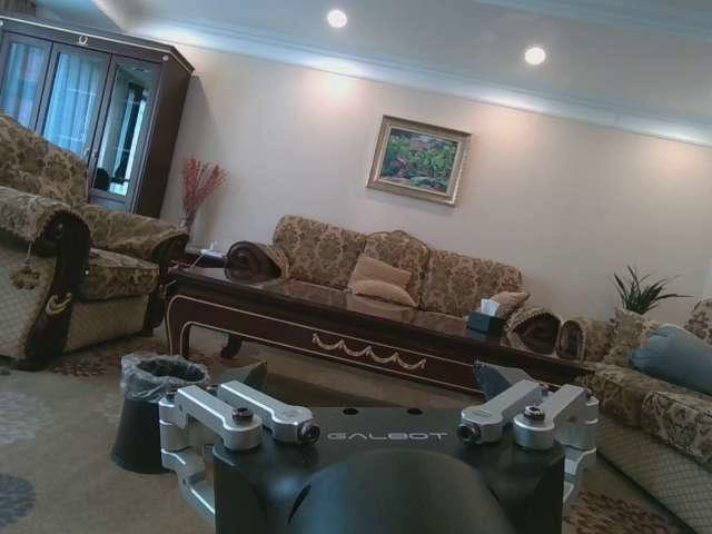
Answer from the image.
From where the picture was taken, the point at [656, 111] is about 368cm away.
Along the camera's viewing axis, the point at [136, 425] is 119cm out.
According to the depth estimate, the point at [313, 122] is 389cm from the camera.
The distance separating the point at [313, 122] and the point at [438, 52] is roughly 121cm.
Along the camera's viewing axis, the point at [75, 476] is 112cm out.
